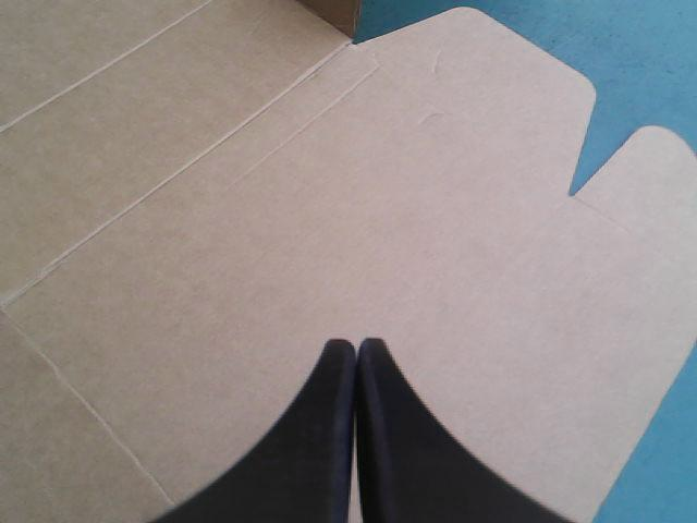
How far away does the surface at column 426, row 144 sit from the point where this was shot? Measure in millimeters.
350 mm or so.

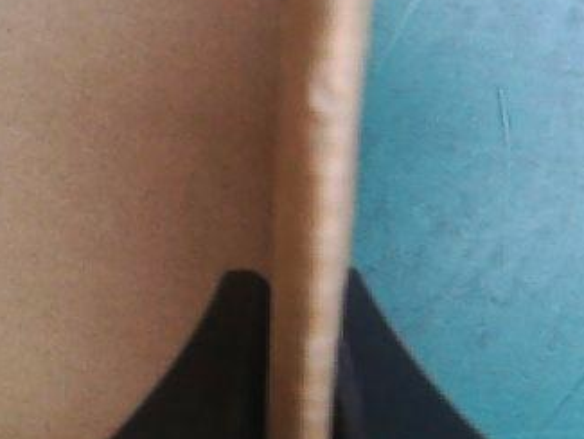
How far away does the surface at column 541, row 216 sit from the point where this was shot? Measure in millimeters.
182 mm or so.

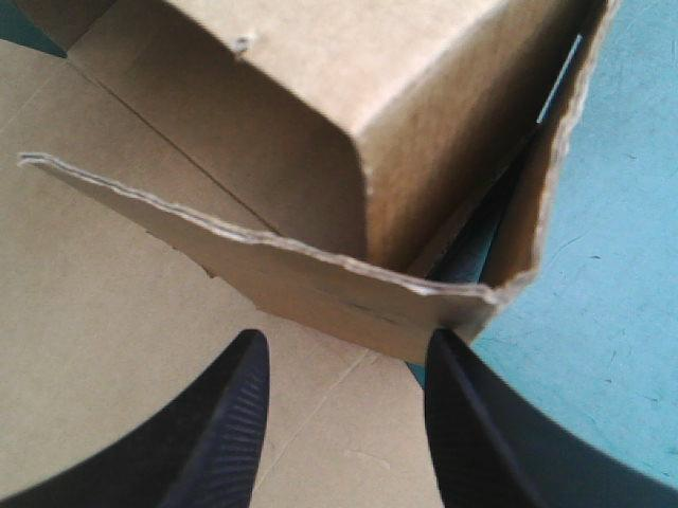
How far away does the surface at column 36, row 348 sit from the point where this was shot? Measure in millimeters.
299 mm or so.

